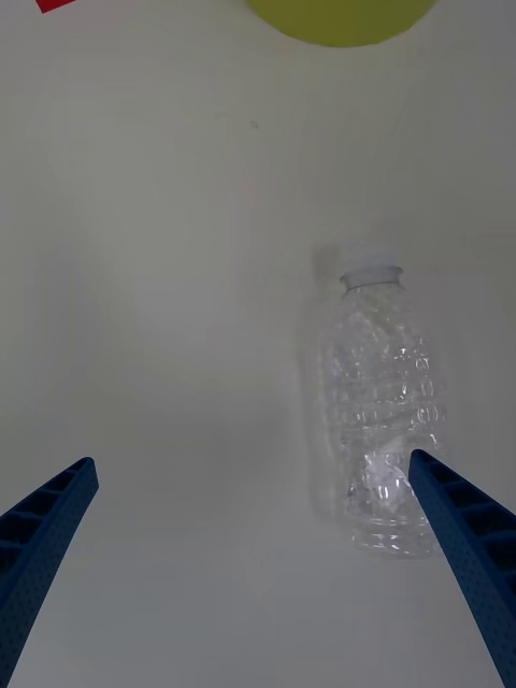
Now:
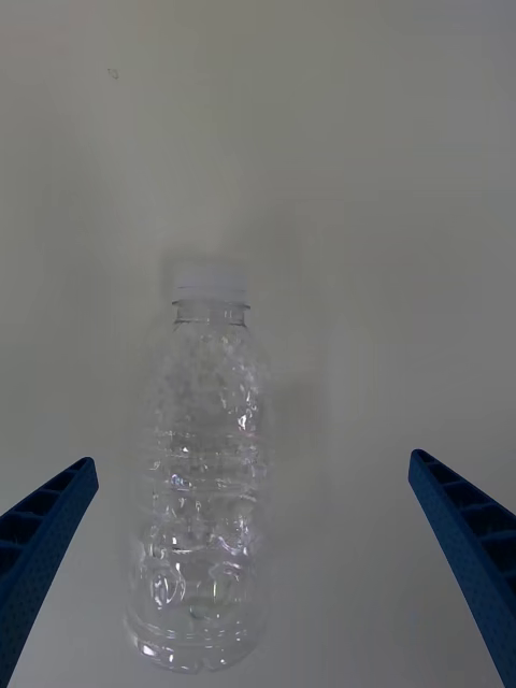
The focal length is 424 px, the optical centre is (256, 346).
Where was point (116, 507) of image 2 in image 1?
[305, 455]
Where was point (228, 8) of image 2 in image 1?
[329, 69]
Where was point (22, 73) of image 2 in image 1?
[188, 138]
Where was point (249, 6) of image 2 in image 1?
[344, 66]
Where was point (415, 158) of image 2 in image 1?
[494, 152]
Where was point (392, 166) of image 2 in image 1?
[477, 160]
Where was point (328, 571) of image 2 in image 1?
[492, 494]
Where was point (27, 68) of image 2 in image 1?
[192, 134]
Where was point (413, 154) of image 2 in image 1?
[491, 149]
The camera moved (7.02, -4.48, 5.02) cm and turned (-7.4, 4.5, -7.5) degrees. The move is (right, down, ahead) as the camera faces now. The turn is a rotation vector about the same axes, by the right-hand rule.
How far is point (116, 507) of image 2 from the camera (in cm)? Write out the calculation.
Match in image 1: (305, 455)
Lens distortion: small
Corrected for the turn = (305, 455) rotated by (7.4, -4.5, 7.5) degrees = (260, 401)
Parallax in x = 260 - 116 = 144 px
Pixels from centre = 260 - 256 = 4 px
Depth = (focal length * move right - pixels from centre * move ahead) / parallax = (424 * 7.02 - 4 * 5.02) / 144 = (2976.48 - 20.08) / 144 = 2956.4 / 144 = 20.5 cm
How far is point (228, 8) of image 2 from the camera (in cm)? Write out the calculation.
Match in image 1: (329, 69)
Lens distortion: small
Corrected for the turn = (329, 69) rotated by (7.4, -4.5, 7.5) degrees = (343, 0)
Parallax in x = 343 - 228 = 115 px
Pixels from centre = 343 - 256 = 87 px
Depth = (focal length * move right - pixels from centre * move ahead) / parallax = (424 * 7.02 - 87 * 5.02) / 115 = (2976.48 - 436.74) / 115 = 2539.74 / 115 = 22.1 cm
